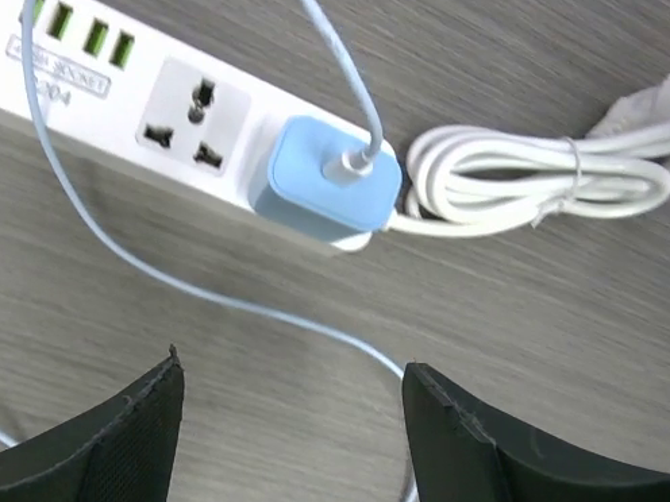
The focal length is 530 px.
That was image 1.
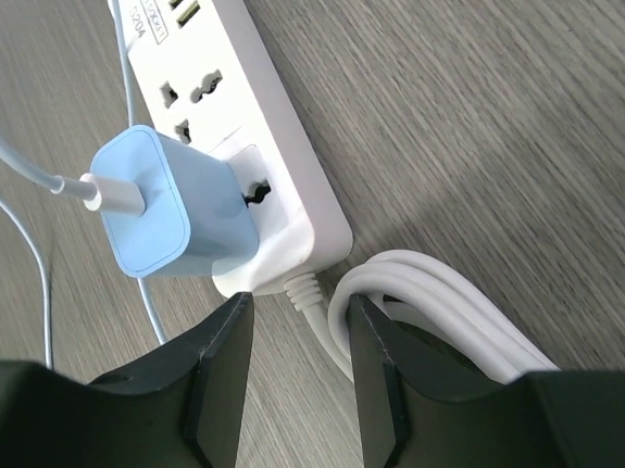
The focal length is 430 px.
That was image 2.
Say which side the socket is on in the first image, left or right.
left

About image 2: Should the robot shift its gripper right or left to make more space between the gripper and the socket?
right

